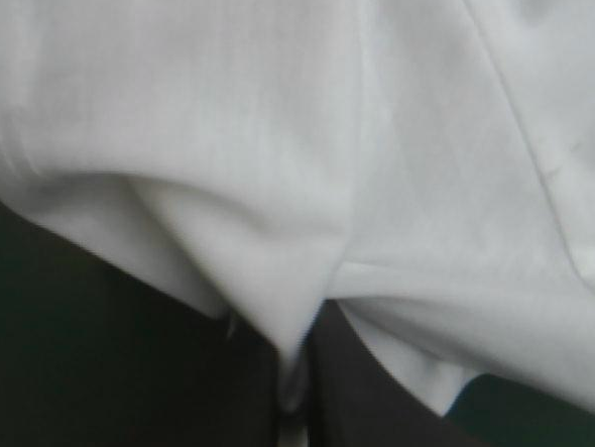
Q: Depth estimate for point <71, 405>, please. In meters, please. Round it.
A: It's roughly 0.12 m from the lens.
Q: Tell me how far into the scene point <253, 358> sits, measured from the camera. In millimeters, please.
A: That's 85 mm.
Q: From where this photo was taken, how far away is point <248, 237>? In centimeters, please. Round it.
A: Roughly 11 cm.
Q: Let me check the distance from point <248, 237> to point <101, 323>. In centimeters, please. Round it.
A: Just about 4 cm.
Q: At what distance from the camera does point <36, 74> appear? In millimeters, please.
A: Close to 99 mm.
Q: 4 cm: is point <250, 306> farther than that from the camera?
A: yes
